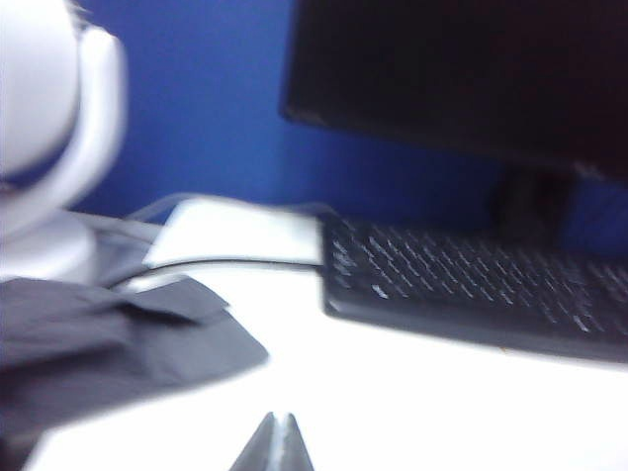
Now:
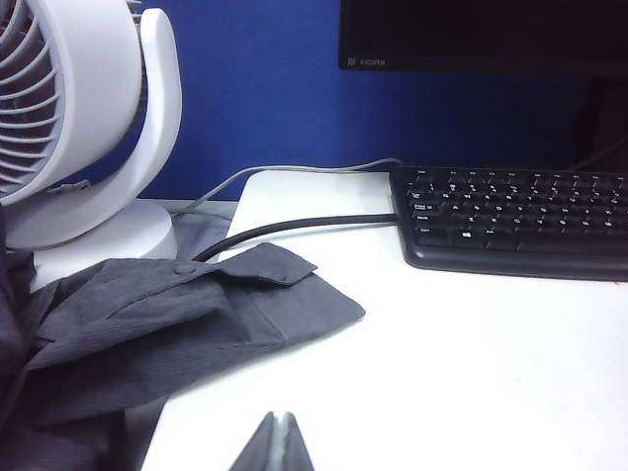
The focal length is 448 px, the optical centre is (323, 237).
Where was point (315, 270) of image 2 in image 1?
[228, 308]
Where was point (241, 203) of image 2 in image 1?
[166, 229]
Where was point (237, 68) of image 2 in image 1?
[184, 97]
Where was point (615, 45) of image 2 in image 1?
[526, 137]
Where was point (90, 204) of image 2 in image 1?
[1, 212]
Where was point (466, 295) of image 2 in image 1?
[372, 348]
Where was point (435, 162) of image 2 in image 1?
[364, 215]
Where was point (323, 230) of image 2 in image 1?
[246, 268]
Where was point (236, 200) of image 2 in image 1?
[161, 224]
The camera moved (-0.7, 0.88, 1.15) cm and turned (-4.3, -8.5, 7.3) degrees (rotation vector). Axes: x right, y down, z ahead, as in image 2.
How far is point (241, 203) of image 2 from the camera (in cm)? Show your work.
Same point in image 1: (166, 229)
Lens distortion: small
With the camera's turn undone = (166, 229) rotated by (4.3, 8.5, -7.3) degrees = (235, 211)
Disparity in y = 211 - 203 = 8 px, too small to triangulate
Depth by eye: about 45.7 cm
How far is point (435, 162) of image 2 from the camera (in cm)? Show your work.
Same point in image 1: (364, 215)
Lens distortion: small
With the camera's turn undone = (364, 215) rotated by (4.3, 8.5, -7.3) degrees = (427, 171)
Disparity in y = 171 - 162 = 9 px, too small to triangulate
Depth by eye: about 57.4 cm
